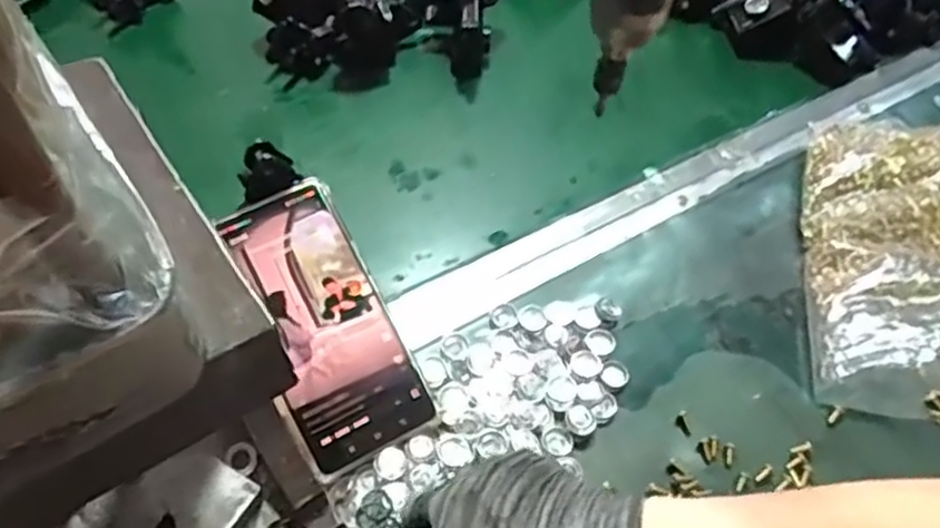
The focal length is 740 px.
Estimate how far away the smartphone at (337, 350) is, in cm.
43.0
